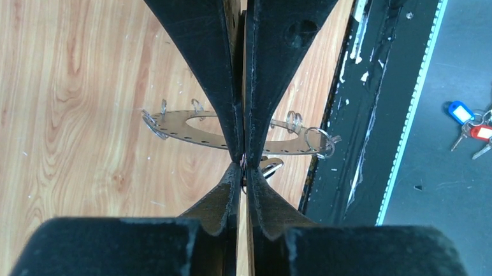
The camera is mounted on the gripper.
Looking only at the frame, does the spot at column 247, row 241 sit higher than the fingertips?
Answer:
no
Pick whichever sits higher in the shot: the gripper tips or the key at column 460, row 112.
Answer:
the key at column 460, row 112
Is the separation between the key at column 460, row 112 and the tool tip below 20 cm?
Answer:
no
